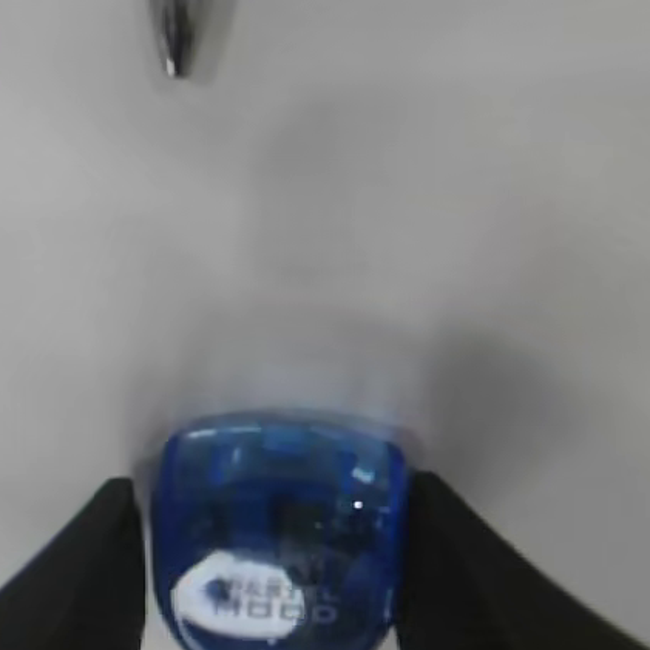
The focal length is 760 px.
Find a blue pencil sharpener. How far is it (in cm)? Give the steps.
Position in the image: (275, 555)
Endpoints: (152, 548), (399, 559)
Apparent span = √((399 - 152)² + (559 - 548)²) = 247 px
Physical span ≈ 3.5 cm
Depth = focal length · physical span / apparent span = 760 · 3.5 / 247 = 10.8 cm
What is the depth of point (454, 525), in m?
0.10
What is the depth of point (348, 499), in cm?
10.5
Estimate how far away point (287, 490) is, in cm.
10.5
